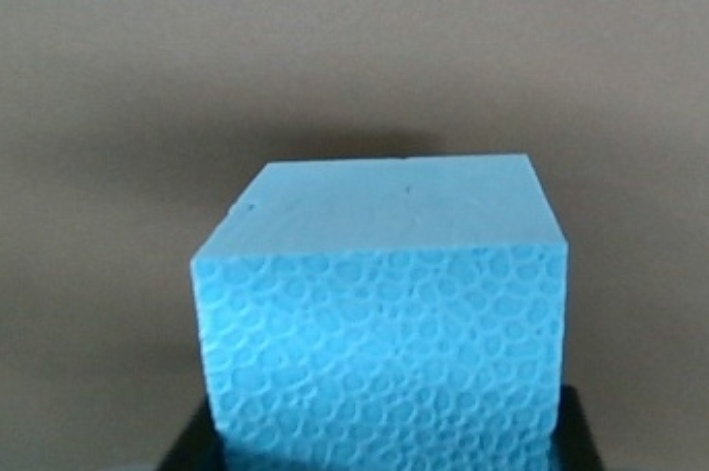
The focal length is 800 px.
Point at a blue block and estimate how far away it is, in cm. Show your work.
Pixel: (381, 298)
Edge pixels: (205, 375), (560, 361)
Apparent span = √((560 - 205)² + (375 - 361)²) = 355 px
Real span ≈ 5.7 cm
Depth = focal length · real span / apparent span = 800 · 5.7 / 355 = 12.8 cm
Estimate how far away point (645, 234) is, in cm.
21.7
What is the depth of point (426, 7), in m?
0.195
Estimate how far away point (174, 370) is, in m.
0.208
